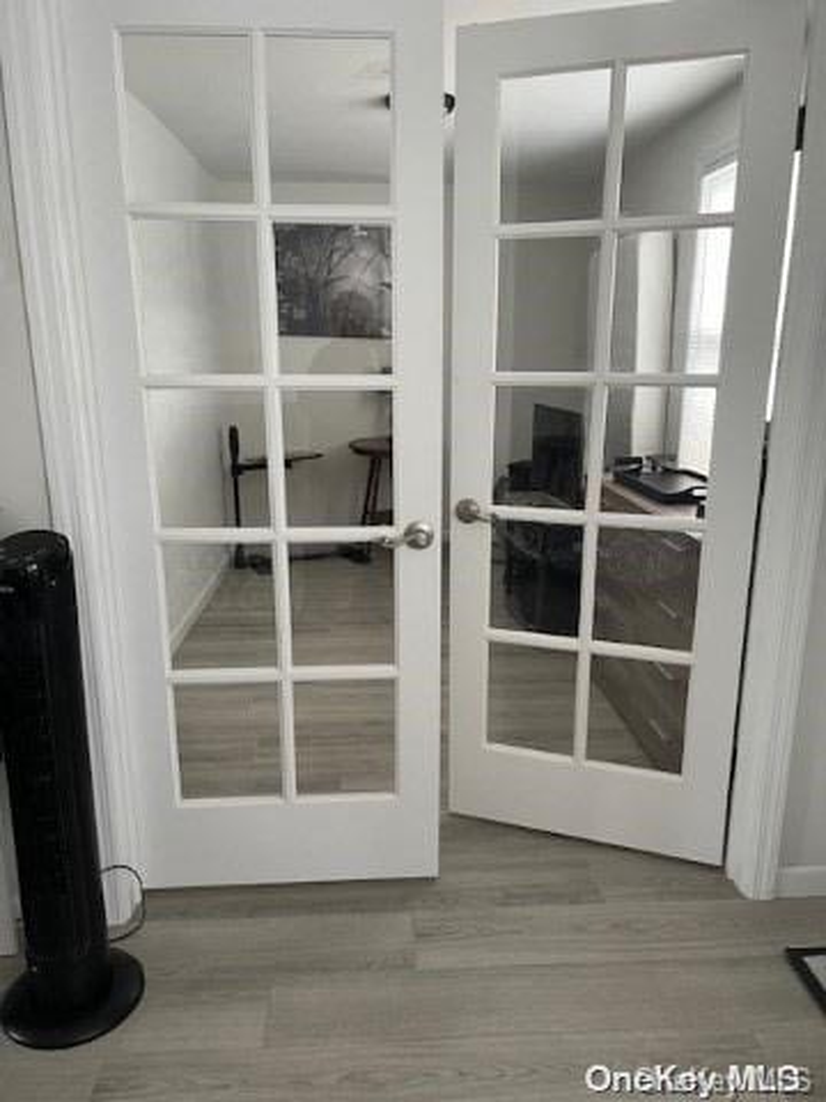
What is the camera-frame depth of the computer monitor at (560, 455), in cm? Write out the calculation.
Edge pixels: (557, 406), (557, 498)
Actual size across the line of sight ≈ 24.3 cm
Apparent size = 498 − 406 = 92 px
Focal length ≈ 750 px
Distance = focal length × actual size / apparent size = 750 × 24.3 / 92 = 198.1 cm
